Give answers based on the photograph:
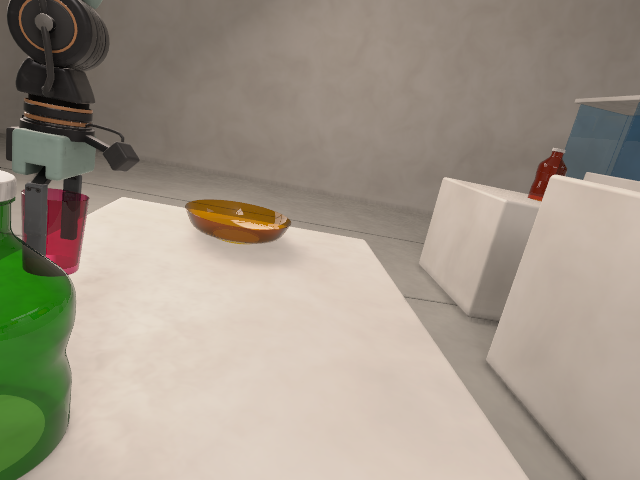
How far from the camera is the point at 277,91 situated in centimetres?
460.7

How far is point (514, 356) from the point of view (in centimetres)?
152.1

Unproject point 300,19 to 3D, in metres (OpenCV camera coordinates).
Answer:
(-0.206, -2.334, 4.425)

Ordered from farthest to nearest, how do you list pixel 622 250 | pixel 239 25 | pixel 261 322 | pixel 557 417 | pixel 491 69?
1. pixel 491 69
2. pixel 239 25
3. pixel 557 417
4. pixel 622 250
5. pixel 261 322

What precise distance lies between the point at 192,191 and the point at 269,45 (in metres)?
1.933

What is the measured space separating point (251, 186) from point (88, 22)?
13.580 ft

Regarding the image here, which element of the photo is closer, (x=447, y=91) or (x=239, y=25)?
(x=239, y=25)

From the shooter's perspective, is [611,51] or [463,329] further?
[611,51]

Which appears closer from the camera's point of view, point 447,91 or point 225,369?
point 225,369

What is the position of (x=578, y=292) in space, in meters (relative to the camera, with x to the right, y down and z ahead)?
(0.789, 0.160, 1.277)

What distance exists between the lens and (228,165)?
188.32 inches

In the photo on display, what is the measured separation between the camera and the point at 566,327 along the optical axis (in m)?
1.300

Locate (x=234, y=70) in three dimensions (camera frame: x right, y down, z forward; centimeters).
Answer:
(-92.1, -182.7, 450.7)

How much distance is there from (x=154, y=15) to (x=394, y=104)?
2699 millimetres

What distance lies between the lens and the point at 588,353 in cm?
120.2

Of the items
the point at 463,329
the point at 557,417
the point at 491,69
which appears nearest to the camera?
the point at 557,417

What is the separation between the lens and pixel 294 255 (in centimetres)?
115.8

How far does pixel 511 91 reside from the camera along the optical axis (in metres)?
4.841

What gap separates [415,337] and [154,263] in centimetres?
56.9

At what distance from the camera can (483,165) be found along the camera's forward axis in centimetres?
506.0

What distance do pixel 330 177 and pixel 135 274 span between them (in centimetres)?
420.5

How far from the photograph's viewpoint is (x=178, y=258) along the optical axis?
961 mm

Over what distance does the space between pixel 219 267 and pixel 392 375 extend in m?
0.477
